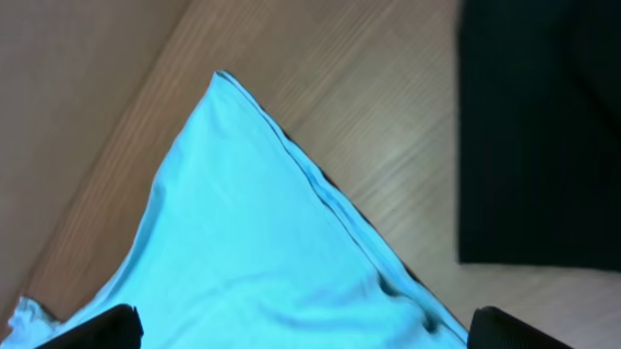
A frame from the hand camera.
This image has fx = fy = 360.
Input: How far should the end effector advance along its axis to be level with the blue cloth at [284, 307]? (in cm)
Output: 19.6 cm along the approach axis.
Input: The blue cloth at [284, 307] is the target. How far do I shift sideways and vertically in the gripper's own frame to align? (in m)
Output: Shift 0.021 m left and 0.171 m down.
